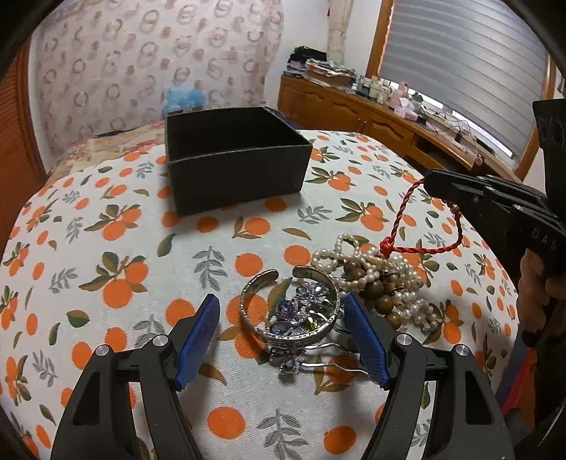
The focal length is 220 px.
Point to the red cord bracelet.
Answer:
[399,212]

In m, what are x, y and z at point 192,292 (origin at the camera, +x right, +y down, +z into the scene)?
(-0.061, 0.035, 0.135)

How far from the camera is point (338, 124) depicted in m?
1.444

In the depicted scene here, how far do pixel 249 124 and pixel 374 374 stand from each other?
0.290 metres

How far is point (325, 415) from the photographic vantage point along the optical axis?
9.5cm

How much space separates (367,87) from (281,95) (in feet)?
3.027

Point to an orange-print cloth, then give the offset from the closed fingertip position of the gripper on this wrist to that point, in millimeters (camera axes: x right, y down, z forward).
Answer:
(105, 255), offset (-147, -23, 6)

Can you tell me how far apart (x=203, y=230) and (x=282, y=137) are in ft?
0.445

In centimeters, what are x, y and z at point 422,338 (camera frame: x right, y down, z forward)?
(11.1, 7.8, 13.5)

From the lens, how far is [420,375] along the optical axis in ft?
0.168

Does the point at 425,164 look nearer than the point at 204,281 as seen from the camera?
No

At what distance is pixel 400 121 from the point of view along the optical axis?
1.016 metres

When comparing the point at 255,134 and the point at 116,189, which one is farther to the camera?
the point at 255,134

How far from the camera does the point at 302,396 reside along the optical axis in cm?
10.2

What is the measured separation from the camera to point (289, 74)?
1704mm

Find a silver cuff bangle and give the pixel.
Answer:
(283, 308)

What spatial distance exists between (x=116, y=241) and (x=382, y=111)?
4.815ft

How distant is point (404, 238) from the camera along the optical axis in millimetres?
208

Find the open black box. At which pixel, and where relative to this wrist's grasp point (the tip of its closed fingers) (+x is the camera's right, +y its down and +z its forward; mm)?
[233, 163], offset (-39, -96, 30)

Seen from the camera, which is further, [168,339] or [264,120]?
[264,120]

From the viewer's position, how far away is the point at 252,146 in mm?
274
